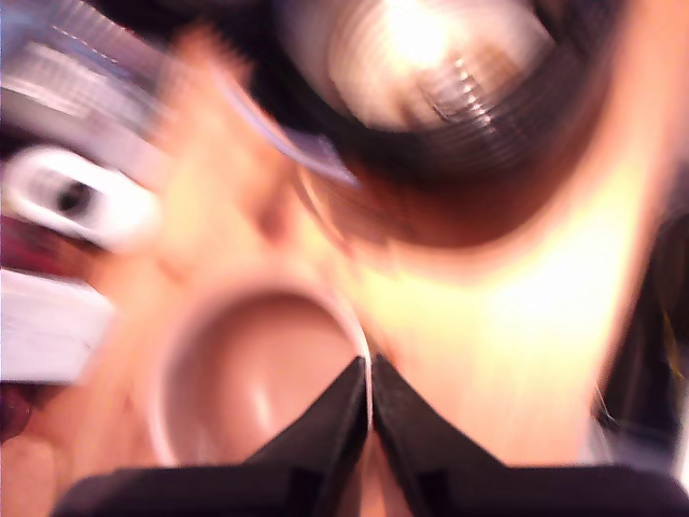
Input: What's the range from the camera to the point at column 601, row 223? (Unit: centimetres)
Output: 38.9 cm or so.
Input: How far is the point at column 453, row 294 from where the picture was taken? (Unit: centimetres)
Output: About 41.4 cm from the camera.
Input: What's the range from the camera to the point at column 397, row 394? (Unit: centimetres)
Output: 10.5 cm, roughly.
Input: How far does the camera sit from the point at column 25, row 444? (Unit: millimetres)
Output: 534 mm or so.
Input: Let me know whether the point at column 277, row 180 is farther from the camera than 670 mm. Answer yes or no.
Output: no
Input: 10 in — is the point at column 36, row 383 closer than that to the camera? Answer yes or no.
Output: no
